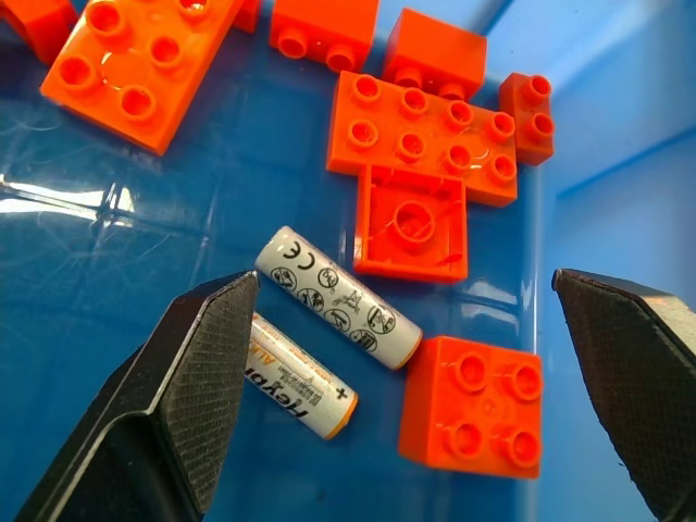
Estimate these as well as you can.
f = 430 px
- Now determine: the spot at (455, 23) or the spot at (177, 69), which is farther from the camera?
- The spot at (455, 23)
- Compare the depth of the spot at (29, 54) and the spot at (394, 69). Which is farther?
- The spot at (394, 69)
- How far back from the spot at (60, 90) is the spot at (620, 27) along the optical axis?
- About 2.9cm
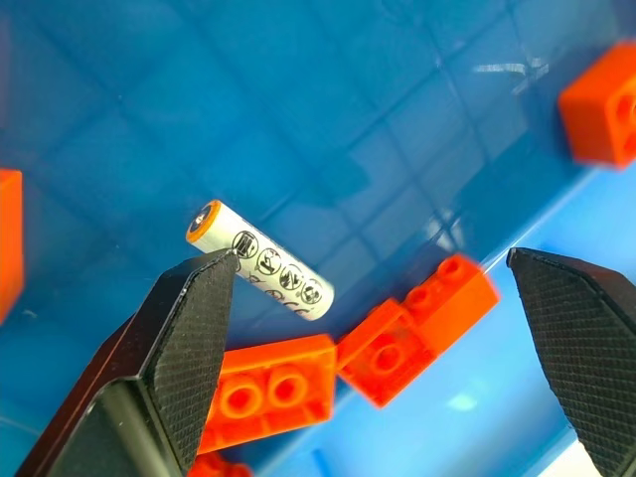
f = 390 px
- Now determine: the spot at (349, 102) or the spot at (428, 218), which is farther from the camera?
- The spot at (428, 218)
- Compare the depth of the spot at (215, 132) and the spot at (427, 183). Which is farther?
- The spot at (427, 183)
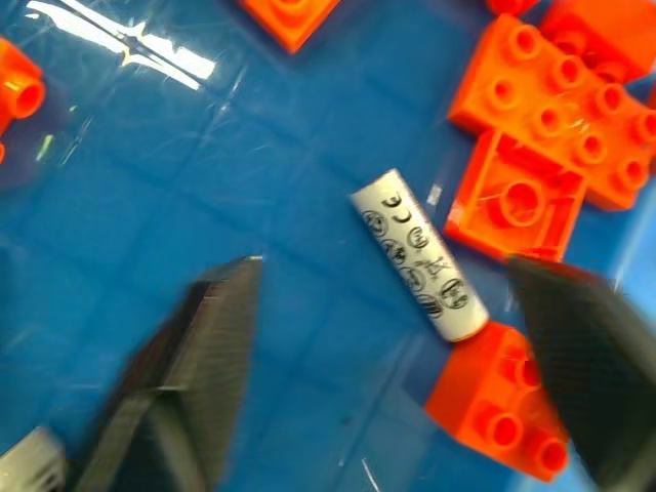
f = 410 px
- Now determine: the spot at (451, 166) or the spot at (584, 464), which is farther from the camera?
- The spot at (451, 166)
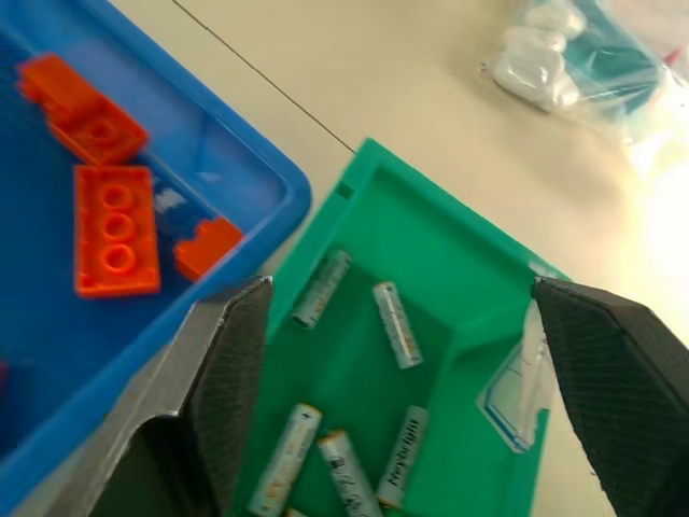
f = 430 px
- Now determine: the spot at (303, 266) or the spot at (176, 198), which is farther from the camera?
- The spot at (176, 198)
